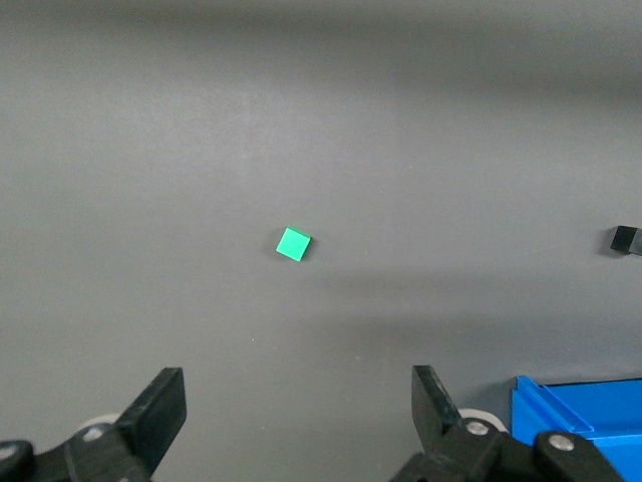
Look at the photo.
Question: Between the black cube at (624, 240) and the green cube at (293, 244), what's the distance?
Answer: about 47.9 centimetres

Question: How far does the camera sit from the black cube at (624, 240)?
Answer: about 55.8 centimetres

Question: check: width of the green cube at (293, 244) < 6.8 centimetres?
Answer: yes

